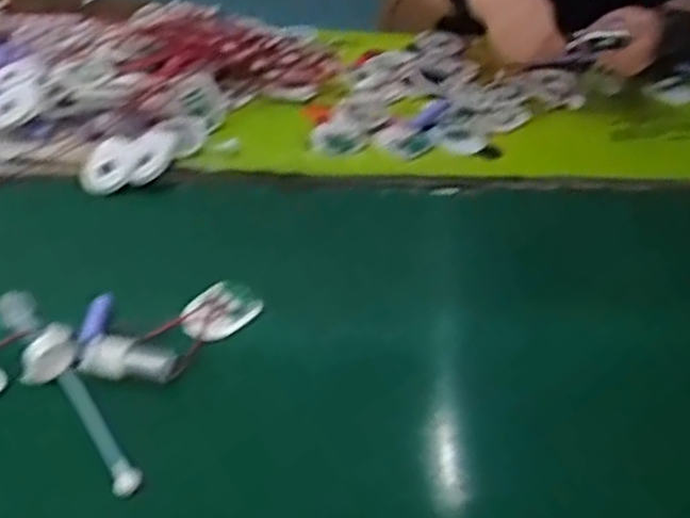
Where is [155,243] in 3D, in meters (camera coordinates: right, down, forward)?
(-0.218, -0.019, 0.963)

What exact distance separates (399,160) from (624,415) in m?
0.619

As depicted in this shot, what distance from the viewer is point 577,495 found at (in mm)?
1337

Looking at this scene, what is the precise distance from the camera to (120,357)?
0.613 meters

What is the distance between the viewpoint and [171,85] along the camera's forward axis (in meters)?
0.865

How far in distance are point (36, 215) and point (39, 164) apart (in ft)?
0.451

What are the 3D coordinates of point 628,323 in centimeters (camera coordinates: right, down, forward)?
(38.7, 8.7, 110.9)

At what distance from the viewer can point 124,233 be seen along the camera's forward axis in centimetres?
95.9

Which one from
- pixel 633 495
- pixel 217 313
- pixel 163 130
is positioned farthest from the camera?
pixel 633 495

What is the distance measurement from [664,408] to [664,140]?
1.461 feet

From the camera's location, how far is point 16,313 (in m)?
0.657

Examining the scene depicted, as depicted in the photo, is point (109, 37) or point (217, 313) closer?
point (217, 313)

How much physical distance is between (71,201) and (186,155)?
0.194 m

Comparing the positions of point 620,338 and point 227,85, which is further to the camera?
point 620,338

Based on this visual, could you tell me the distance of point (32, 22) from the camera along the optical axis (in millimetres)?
1015

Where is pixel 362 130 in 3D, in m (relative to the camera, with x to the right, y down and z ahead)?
(0.019, -0.140, 0.892)

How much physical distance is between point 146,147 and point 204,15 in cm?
29.2

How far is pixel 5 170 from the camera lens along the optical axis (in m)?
0.816

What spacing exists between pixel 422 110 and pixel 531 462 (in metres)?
0.698

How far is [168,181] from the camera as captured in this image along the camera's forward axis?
83.0 cm

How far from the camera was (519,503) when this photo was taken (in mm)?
1412

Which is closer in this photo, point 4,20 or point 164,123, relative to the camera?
point 164,123

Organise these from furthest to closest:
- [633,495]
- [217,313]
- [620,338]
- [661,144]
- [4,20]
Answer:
[633,495] > [620,338] > [4,20] > [661,144] > [217,313]
